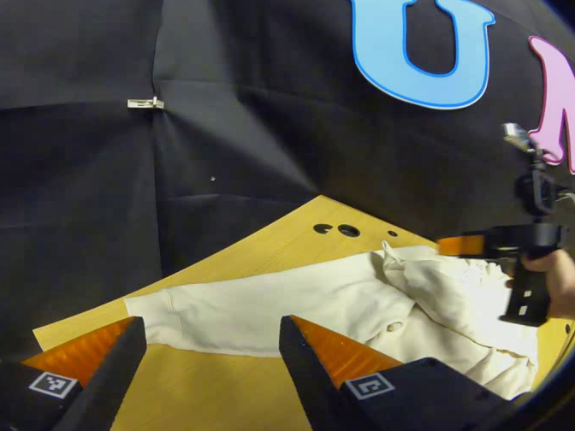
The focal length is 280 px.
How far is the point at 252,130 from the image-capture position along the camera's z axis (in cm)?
73.3

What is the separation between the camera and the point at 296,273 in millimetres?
456

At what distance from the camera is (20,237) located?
0.43 m

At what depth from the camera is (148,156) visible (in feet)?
2.14

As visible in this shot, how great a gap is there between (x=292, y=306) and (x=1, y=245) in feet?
2.30

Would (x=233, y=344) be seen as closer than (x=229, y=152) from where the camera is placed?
Yes

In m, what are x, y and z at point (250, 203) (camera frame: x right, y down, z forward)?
(-0.112, -0.043, 0.824)

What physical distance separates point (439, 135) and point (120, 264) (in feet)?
3.04

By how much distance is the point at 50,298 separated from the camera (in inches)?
21.01

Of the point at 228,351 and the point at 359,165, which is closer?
the point at 228,351

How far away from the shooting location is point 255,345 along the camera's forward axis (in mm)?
306

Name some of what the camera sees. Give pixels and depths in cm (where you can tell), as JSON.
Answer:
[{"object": "cuff", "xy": [139, 307], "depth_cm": 30.8}, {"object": "desk", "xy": [216, 416]}]

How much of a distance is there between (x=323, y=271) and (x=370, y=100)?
0.43 meters

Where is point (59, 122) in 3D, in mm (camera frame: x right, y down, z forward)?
(-500, -241, 423)

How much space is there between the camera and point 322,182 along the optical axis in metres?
0.79

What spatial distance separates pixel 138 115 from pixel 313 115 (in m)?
0.46

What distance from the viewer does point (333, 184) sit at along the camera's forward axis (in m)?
0.77

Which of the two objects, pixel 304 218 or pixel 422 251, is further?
pixel 304 218
